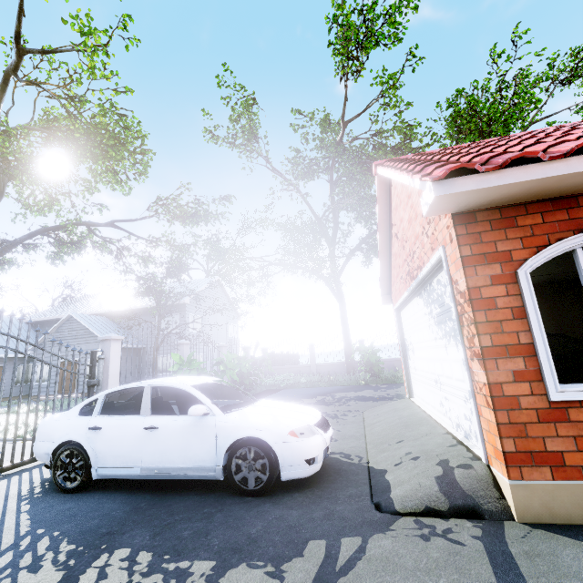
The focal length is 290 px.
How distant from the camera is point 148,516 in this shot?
10.8ft

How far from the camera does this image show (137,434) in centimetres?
407

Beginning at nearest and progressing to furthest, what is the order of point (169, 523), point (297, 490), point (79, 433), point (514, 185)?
point (514, 185) → point (169, 523) → point (297, 490) → point (79, 433)

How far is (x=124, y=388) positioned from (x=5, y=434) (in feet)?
9.17

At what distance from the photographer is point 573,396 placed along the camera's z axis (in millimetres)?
2768

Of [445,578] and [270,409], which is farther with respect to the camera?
[270,409]

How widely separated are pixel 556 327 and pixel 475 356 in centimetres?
709

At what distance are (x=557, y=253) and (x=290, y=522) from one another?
395 centimetres

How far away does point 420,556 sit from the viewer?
235 centimetres

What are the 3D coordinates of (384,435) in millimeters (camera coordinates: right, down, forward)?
(1727, 2670, 5391)

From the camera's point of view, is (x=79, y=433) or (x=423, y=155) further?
(x=423, y=155)

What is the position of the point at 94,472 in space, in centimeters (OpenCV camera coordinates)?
(-276, 253, 408)

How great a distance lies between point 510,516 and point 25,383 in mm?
29129

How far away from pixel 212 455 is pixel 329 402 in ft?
24.5

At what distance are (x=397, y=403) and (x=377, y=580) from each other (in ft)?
20.1

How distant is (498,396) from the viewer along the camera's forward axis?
2922mm

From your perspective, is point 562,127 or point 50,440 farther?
point 562,127

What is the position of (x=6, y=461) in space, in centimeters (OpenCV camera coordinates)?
(-591, 353, 605)

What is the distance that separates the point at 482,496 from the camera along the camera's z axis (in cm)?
292

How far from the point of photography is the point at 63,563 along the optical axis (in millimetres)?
2594

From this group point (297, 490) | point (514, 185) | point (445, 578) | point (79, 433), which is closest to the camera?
point (445, 578)

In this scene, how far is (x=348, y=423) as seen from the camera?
281 inches

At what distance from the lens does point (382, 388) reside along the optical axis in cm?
1353
